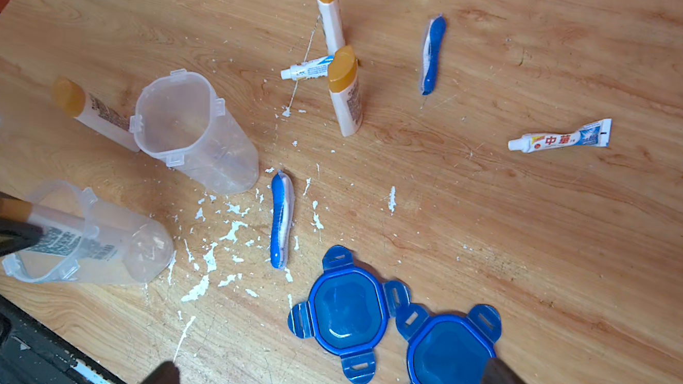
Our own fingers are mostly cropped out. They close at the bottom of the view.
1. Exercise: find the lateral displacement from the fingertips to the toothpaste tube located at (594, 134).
right: 11.1in
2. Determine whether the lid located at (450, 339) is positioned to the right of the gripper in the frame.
yes
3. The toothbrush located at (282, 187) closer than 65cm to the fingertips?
yes
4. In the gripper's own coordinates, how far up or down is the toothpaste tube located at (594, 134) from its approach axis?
down: 1.5in
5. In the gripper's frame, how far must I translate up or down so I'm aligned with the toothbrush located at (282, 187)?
down: 4.0in
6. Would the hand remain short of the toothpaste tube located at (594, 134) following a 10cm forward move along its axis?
yes
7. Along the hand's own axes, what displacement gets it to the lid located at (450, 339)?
right: 4.6in, down: 7.7in and forward: 7.1in
